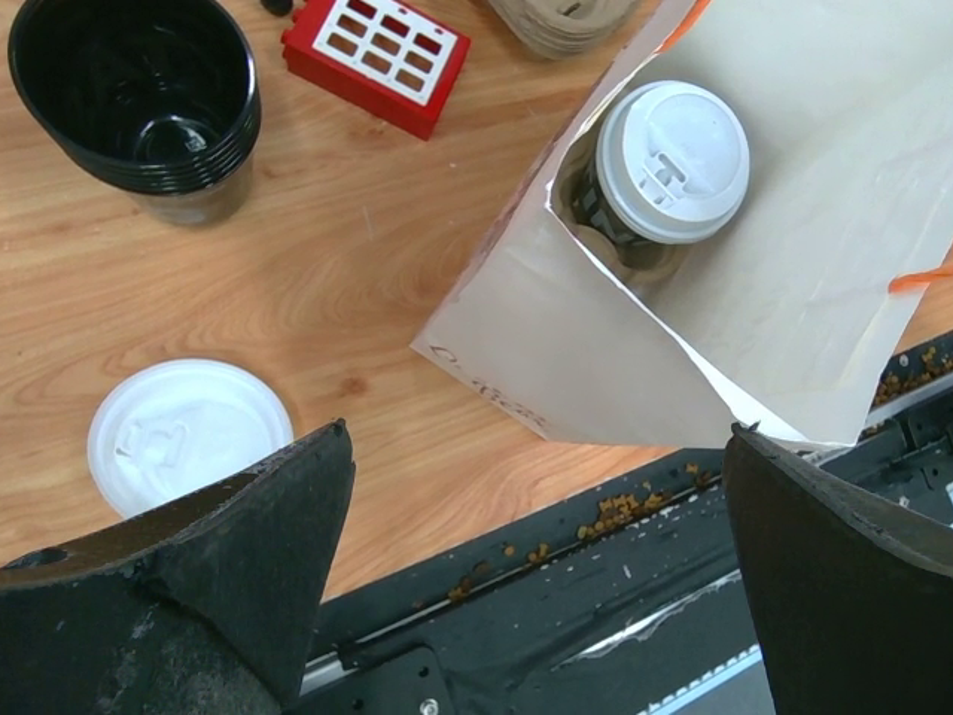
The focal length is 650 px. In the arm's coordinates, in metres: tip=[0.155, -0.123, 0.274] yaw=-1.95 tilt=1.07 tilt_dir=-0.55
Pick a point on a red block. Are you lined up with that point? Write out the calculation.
Red block: pixel (371, 51)
Spot straight below the gripper: (406, 452)
Offset right in the picture ~ -0.036 m
Offset up in the picture ~ 0.240 m
Picture right, in the arm's axes = (cos(yaw), sin(yaw)) = (cos(-1.95), sin(-1.95)) = (-0.370, -0.929)
Picture up, in the arm's axes = (-sin(yaw), cos(yaw)) = (0.929, -0.370)
Move = offset right * picture right + offset up * picture up = -0.036 * (-0.370, -0.929) + 0.240 * (0.929, -0.370) = (0.236, -0.055) m
New position = tip + move = (0.155, -0.123) + (0.236, -0.055) = (0.391, -0.178) m
Length of the move = sqrt(0.236**2 + (-0.055)**2) = 0.242 m
Lined up (within 0.02 m)? 0.242 >= 0.02, so no
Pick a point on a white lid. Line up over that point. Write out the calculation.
White lid: pixel (191, 420)
Spot straight below the gripper: (406, 452)
Offset right in the picture ~ -0.116 m
Offset up in the picture ~ 0.013 m
Picture right, in the arm's axes = (cos(yaw), sin(yaw)) = (cos(-1.95), sin(-1.95)) = (-0.370, -0.929)
Picture up, in the arm's axes = (-sin(yaw), cos(yaw)) = (0.929, -0.370)
Move = offset right * picture right + offset up * picture up = -0.116 * (-0.370, -0.929) + 0.013 * (0.929, -0.370) = (0.055, 0.103) m
New position = tip + move = (0.155, -0.123) + (0.055, 0.103) = (0.210, -0.020) m
Length of the move = sqrt(0.055**2 + 0.103**2) = 0.117 m
Lined up to begin with (within 0.02 m)? 0.117 >= 0.02, so no
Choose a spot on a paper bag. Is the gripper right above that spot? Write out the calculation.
Paper bag: pixel (858, 82)
Spot straight below the gripper: (406, 452)
Offset right in the picture ~ 0.188 m
Offset up in the picture ~ 0.177 m
Picture right, in the arm's axes = (cos(yaw), sin(yaw)) = (cos(-1.95), sin(-1.95)) = (-0.370, -0.929)
Picture up, in the arm's axes = (-sin(yaw), cos(yaw)) = (0.929, -0.370)
Move = offset right * picture right + offset up * picture up = 0.188 * (-0.370, -0.929) + 0.177 * (0.929, -0.370) = (0.095, -0.240) m
New position = tip + move = (0.155, -0.123) + (0.095, -0.240) = (0.250, -0.363) m
Length of the move = sqrt(0.095**2 + (-0.240)**2) = 0.258 m
Lined up (within 0.02 m)? 0.258 >= 0.02, so no
